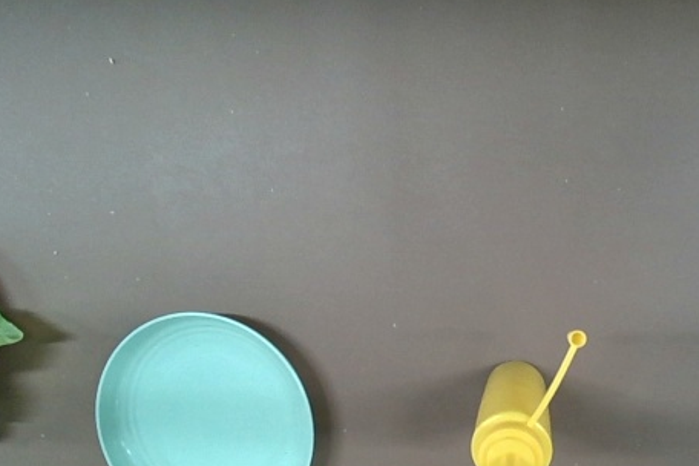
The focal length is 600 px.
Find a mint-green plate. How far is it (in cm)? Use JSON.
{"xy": [203, 406], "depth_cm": 52.3}
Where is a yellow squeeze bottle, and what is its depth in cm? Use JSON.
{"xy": [512, 434], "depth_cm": 34.1}
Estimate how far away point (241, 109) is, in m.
0.484
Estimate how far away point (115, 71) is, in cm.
49.5
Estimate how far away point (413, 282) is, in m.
0.485
